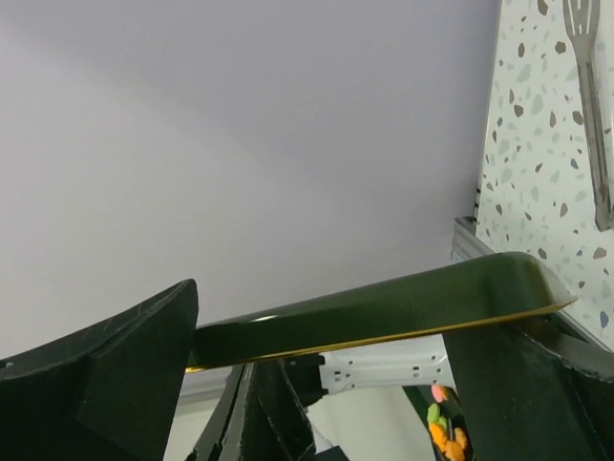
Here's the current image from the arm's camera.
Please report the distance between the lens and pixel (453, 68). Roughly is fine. I'd say 27 inches.
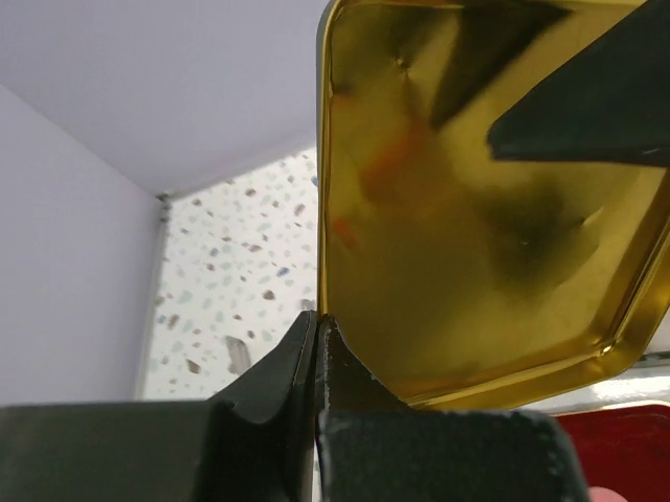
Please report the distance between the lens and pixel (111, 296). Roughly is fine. I'd say 25 inches.
